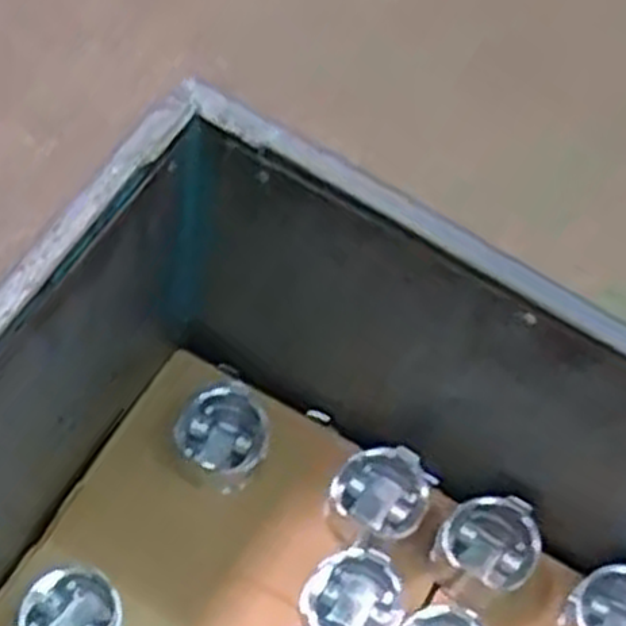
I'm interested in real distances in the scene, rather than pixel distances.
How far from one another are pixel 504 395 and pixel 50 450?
31.9 centimetres

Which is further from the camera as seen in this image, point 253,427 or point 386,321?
point 253,427

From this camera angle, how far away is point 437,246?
622 mm

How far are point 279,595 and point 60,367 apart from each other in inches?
10.01

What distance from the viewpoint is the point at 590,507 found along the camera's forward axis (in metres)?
0.75

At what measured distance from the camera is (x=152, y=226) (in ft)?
2.17

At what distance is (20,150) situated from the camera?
1436 mm

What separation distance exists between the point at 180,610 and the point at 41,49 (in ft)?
3.55

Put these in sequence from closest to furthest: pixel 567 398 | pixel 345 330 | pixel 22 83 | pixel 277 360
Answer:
pixel 567 398 < pixel 345 330 < pixel 277 360 < pixel 22 83

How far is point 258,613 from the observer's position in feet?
2.50

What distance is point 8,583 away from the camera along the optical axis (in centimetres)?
75.3

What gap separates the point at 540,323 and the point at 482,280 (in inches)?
1.69

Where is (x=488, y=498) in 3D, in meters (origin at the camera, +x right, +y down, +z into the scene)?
(0.134, 0.142, 0.777)

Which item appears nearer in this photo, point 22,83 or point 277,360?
point 277,360

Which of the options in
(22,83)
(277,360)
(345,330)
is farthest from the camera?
(22,83)

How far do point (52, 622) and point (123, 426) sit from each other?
6.86 inches

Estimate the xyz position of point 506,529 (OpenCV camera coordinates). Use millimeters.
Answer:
(150, 169, 793)

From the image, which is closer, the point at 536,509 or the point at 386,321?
the point at 386,321

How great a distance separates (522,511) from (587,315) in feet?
0.74

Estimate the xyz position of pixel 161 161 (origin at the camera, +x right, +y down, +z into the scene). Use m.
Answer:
(-0.093, -0.091, 0.627)

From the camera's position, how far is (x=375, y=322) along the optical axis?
0.70 metres

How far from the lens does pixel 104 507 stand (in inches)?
31.16

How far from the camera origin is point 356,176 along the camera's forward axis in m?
0.63
